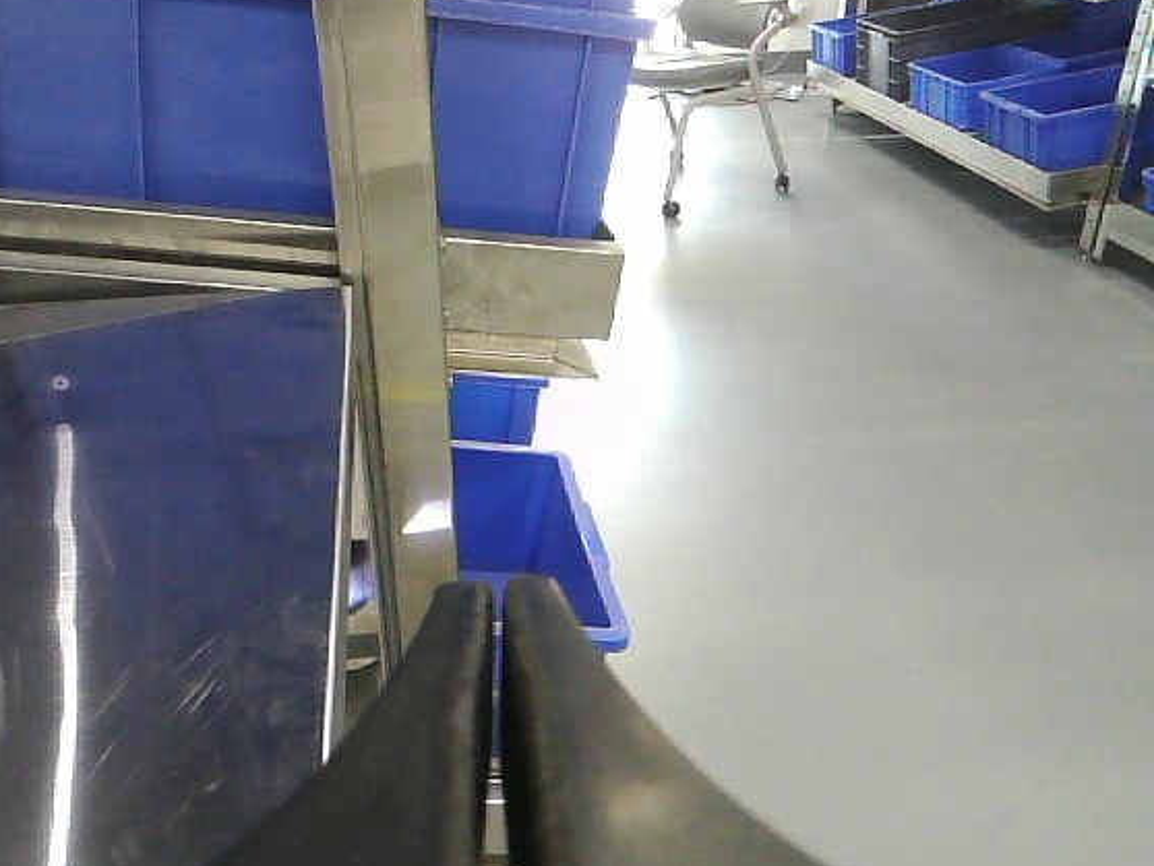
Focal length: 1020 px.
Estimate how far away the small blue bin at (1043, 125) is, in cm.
279.7
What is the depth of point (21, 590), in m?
0.369
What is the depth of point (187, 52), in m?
0.663
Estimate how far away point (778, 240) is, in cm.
299.3
